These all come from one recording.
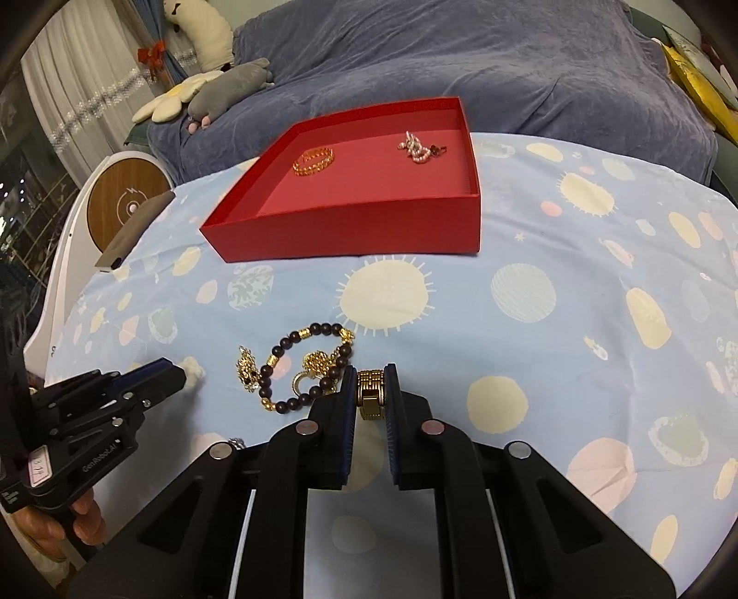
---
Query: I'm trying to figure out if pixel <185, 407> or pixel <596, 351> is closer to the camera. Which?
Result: Depth-wise, of pixel <185, 407> and pixel <596, 351>, the nearer is pixel <596, 351>.
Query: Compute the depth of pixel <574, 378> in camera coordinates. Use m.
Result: Pixel <574, 378> has a depth from the camera of 0.128 m.
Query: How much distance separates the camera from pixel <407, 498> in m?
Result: Measured from the camera, pixel <407, 498> is 0.117 m away.
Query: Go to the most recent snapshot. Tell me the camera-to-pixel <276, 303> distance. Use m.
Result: Pixel <276, 303> lies at roughly 0.213 m from the camera.
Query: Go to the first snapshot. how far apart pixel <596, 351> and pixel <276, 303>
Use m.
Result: Pixel <596, 351> and pixel <276, 303> sit about 0.229 m from each other.
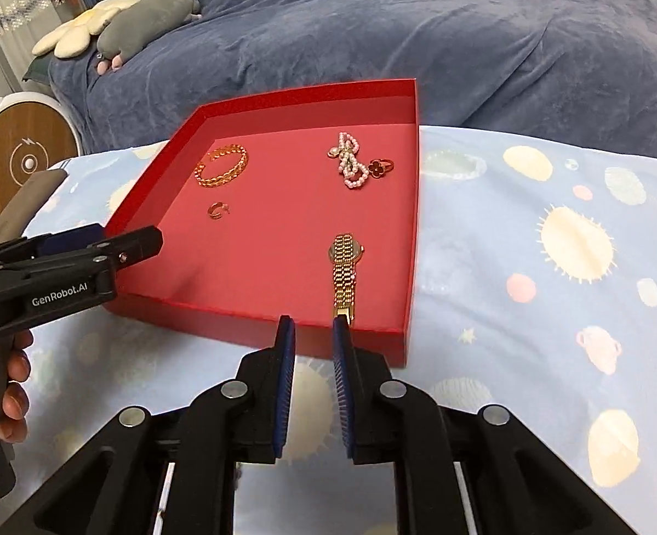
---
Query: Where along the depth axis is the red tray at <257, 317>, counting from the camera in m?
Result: The red tray at <257, 317> sits 0.157 m from the camera.
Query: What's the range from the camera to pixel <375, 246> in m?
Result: The range from the camera to pixel <375, 246> is 0.229 m.
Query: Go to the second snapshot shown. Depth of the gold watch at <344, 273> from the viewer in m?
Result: Seen from the camera, the gold watch at <344, 273> lies at a depth of 0.211 m.
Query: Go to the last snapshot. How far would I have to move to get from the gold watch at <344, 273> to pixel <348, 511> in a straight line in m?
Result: Taking depth into account, the gold watch at <344, 273> and pixel <348, 511> are 0.141 m apart.
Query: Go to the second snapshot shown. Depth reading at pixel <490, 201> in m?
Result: From the lens, pixel <490, 201> is about 0.233 m away.
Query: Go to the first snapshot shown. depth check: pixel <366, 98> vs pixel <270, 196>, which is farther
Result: Depth comparison of pixel <366, 98> and pixel <270, 196>: the farther is pixel <366, 98>.
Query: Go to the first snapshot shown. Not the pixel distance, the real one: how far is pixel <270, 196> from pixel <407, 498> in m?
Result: Straight-line distance, pixel <270, 196> to pixel <407, 498>: 0.337 m.
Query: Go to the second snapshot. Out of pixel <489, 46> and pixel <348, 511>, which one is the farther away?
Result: Between pixel <348, 511> and pixel <489, 46>, the one that lies farther from the camera is pixel <489, 46>.
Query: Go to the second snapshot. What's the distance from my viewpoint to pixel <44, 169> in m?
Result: From where the picture was taken, pixel <44, 169> is about 0.841 m away.
